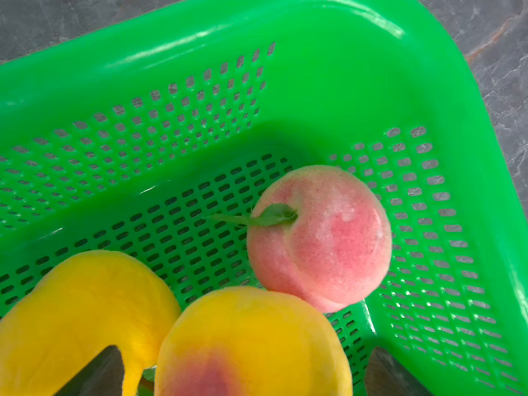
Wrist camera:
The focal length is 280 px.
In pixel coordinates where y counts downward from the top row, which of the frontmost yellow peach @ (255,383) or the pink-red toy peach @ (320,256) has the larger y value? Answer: the frontmost yellow peach
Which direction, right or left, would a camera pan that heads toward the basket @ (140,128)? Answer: left
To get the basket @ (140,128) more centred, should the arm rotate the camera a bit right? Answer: no
